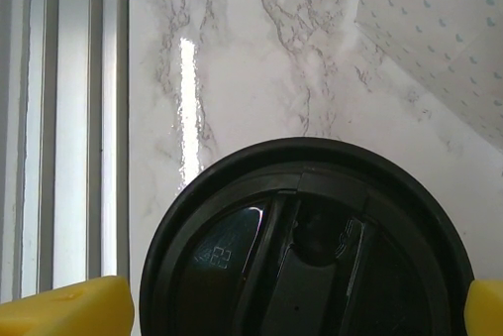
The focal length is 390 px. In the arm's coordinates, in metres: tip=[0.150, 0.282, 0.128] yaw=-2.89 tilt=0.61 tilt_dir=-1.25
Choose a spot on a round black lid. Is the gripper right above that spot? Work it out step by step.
Round black lid: at (307, 273)
Where the gripper would land: (298, 295)
Error right in the picture ≈ 0.002 m
Error up in the picture ≈ 0.006 m
Picture right, in the arm's axes = (cos(yaw), sin(yaw)) = (cos(-2.89), sin(-2.89)) = (-0.969, -0.249)
Picture up, in the arm's axes = (-sin(yaw), cos(yaw)) = (0.249, -0.969)
Move = error right * picture right + error up * picture up = 0.002 * (-0.969, -0.249) + 0.006 * (0.249, -0.969) = (0.000, -0.006) m
New position = tip + move = (0.150, 0.282) + (0.000, -0.006) = (0.150, 0.276) m
Length of the move = sqrt(0.000^2 + (-0.006)^2) = 0.006 m
Lined up (within 0.02 m)? 0.006 < 0.02, so yes
